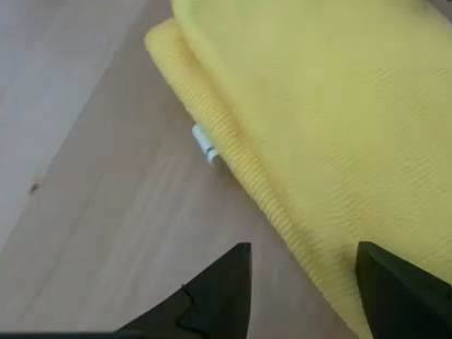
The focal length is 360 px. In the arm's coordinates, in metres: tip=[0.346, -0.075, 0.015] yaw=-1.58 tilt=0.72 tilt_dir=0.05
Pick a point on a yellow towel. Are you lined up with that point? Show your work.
Yellow towel: pixel (388, 147)
Going straight down, the gripper lands at: (306, 264)
Offset right in the picture: about 0.030 m
Offset up in the picture: about 0.038 m
Picture right, in the arm's axes = (cos(yaw), sin(yaw)) = (cos(-1.58), sin(-1.58)) = (-0.009, -1.000)
Picture up, in the arm's axes = (-sin(yaw), cos(yaw)) = (1.000, -0.009)
Move = offset right * picture right + offset up * picture up = 0.030 * (-0.009, -1.000) + 0.038 * (1.000, -0.009) = (0.038, -0.030) m
New position = tip + move = (0.346, -0.075) + (0.038, -0.030) = (0.384, -0.105) m
Distance to move = sqrt(0.038^2 + (-0.030)^2) = 0.048 m
Lined up (within 0.02 m)? 0.048 >= 0.02, so no
